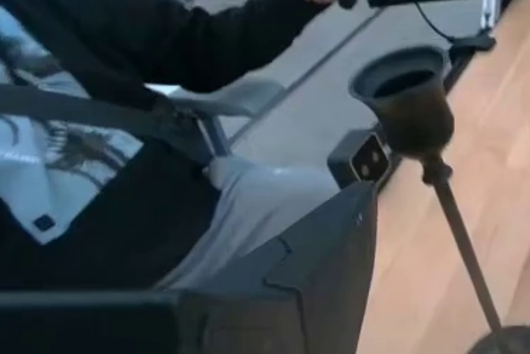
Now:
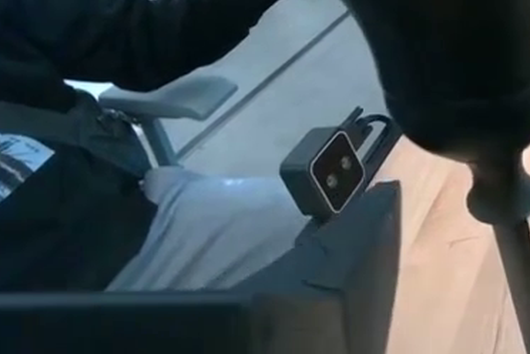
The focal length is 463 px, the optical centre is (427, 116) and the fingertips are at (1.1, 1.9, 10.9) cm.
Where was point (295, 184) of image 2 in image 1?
[338, 173]
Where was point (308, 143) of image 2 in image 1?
[348, 141]
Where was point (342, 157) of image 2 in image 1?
[373, 152]
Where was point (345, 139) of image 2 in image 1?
[375, 138]
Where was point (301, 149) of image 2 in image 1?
[342, 145]
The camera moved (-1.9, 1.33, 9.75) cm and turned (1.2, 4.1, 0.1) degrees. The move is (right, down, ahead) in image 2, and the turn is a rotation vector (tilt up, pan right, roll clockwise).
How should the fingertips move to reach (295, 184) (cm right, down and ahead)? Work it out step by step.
Same point in image 1: (338, 173)
Lens distortion: small
With the camera's turn undone = (338, 173) rotated by (-1.2, -4.1, -0.1) degrees = (303, 184)
Parallax in x = 303 − 295 = 8 px, too small to triangulate
Depth ≈ 29.5 cm
Right of the camera = (x − centre x) × depth ÷ focal length = (295 − 427) × 29.5 ÷ 463 = -8.4 cm
Down from the camera = (y − centre y) × depth ÷ focal length = (184 − 116) × 29.5 ÷ 463 = 4.3 cm
Offset = (right, down, depth) − fingertips = (-8.4, 4.3, 29.5) − (1.1, 1.9, 10.9) = (-9.5, 2.4, 18.6) cm
If I closed now, would that point be between the fingertips? no
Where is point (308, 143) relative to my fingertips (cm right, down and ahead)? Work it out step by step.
Same point in image 1: (348, 141)
Lens distortion: small
With the camera's turn undone = (348, 141) rotated by (-1.2, -4.1, -0.1) degrees = (313, 151)
Parallax in y = 151 − 143 = 8 px, too small to triangulate
Depth ≈ 30.6 cm
Right of the camera = (x − centre x) × depth ÷ focal length = (308 − 427) × 30.6 ÷ 463 = -7.9 cm
Down from the camera = (y − centre y) × depth ÷ focal length = (143 − 116) × 30.6 ÷ 463 = 1.8 cm
Offset = (right, down, depth) − fingertips = (-7.9, 1.8, 30.6) − (1.1, 1.9, 10.9) = (-9.0, -0.1, 19.7) cm
If I closed now, would that point be between the fingertips? no
